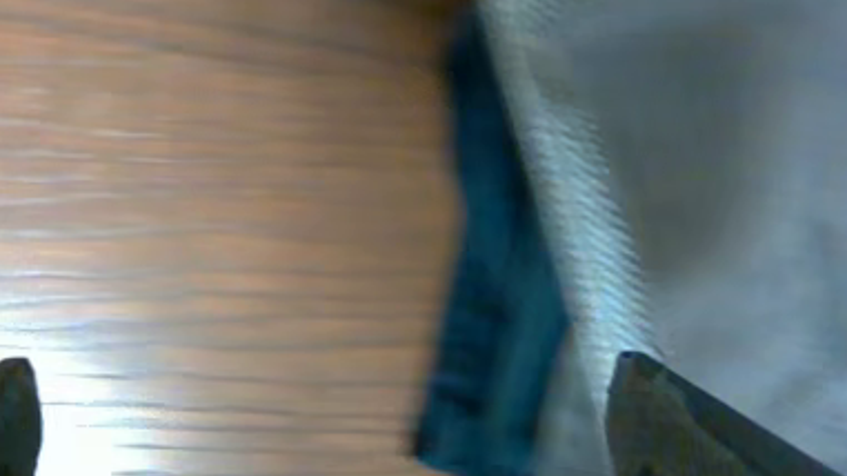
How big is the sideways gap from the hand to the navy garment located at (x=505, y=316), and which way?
Right by 0.053 m.
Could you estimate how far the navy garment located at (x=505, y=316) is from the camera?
About 0.204 m.
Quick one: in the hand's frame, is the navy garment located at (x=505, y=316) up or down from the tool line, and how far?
Down by 0.056 m.
